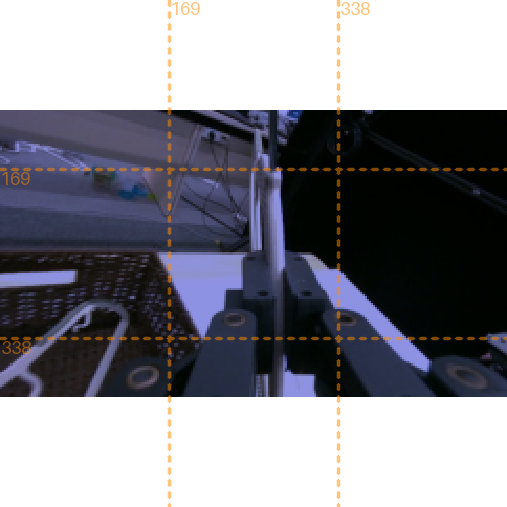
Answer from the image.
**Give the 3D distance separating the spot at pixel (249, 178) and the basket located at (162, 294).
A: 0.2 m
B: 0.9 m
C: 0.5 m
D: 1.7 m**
D: 1.7 m

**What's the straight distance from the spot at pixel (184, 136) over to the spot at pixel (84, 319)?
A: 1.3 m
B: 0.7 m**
A: 1.3 m

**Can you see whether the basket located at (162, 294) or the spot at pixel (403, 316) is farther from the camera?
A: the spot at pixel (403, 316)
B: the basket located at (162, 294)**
A: the spot at pixel (403, 316)

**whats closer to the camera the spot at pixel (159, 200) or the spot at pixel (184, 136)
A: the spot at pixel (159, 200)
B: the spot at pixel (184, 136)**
B: the spot at pixel (184, 136)

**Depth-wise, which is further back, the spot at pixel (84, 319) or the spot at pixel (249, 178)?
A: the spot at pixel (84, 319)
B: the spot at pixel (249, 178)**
B: the spot at pixel (249, 178)

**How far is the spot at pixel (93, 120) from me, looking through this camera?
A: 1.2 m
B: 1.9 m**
A: 1.2 m

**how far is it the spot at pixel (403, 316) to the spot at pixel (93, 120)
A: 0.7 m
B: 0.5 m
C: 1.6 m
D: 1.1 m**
C: 1.6 m

